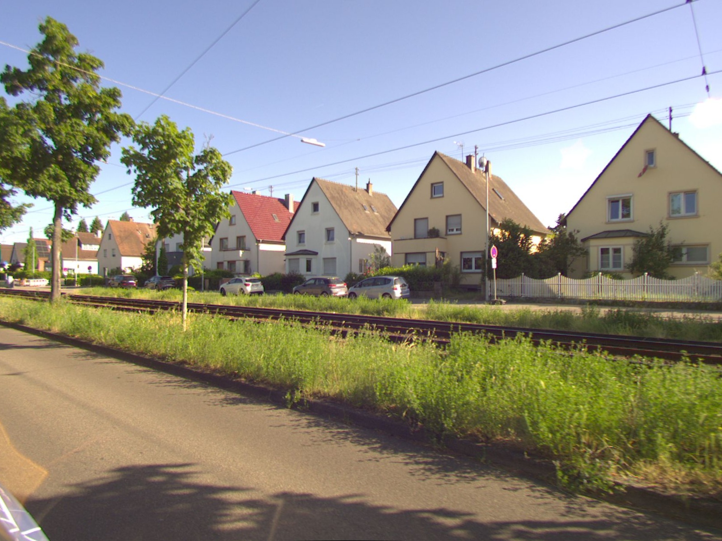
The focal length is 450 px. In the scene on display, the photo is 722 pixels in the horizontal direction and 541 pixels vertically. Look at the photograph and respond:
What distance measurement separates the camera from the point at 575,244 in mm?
26447

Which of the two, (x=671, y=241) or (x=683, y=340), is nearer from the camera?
(x=683, y=340)

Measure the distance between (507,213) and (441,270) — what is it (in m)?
9.67

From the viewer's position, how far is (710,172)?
23959 mm

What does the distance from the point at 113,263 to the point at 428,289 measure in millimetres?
65128

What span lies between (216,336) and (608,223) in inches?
1013

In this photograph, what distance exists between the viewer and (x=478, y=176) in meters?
39.2

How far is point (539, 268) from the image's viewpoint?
2565 cm

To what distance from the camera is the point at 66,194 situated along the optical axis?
14.3m

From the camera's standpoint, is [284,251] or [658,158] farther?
[284,251]

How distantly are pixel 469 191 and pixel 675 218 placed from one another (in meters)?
12.8

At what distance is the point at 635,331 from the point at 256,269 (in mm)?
42020

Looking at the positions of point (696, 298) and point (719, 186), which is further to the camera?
point (719, 186)

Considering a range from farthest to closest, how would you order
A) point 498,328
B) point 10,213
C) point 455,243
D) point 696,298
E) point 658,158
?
point 455,243
point 658,158
point 10,213
point 696,298
point 498,328

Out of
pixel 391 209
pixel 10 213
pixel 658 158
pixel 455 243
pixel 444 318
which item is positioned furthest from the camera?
pixel 391 209

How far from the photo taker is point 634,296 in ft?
68.5

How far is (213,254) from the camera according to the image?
54.3 metres

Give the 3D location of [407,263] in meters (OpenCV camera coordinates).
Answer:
(3.58, -0.50, 34.80)

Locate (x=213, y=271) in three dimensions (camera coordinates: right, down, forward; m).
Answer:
(-17.90, 0.09, 54.28)

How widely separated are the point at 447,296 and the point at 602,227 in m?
9.94

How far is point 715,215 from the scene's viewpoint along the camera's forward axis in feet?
78.0

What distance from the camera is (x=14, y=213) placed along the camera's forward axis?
21813 millimetres

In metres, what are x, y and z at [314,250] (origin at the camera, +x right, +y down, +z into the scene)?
(-4.51, -1.81, 43.07)
